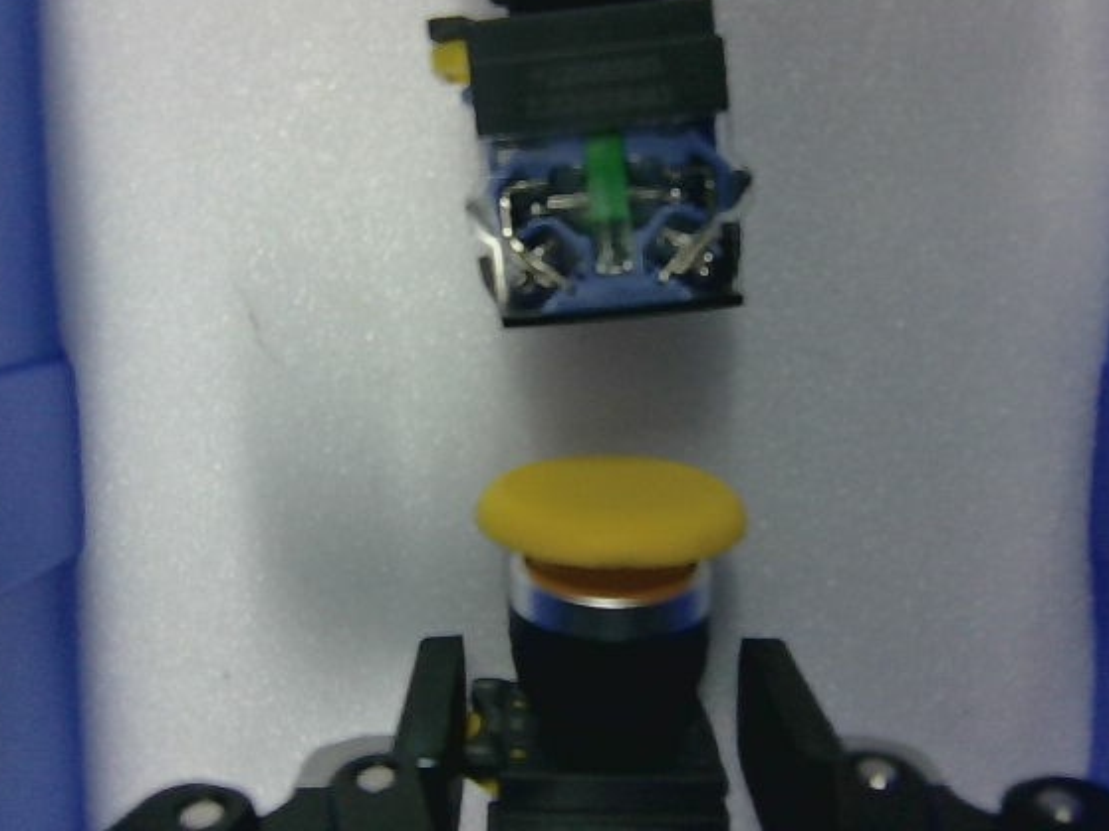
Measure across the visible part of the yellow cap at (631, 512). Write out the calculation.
True span ≈ 3.8 cm
Opposite edges: (479, 512), (742, 512)
Span in pixels = 742 − 479 = 263 px
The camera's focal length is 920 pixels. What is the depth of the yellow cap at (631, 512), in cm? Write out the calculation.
Distance = focal length × true span ÷ span in pixels = 920 × 3.8 ÷ 263 = 13.3 cm
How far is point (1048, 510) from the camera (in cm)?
15.2
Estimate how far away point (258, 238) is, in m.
0.148
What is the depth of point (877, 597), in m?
0.155
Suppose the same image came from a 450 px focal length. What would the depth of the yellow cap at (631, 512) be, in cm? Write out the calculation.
Distance = focal length × true span ÷ span in pixels = 450 × 3.8 ÷ 263 = 6.5 cm
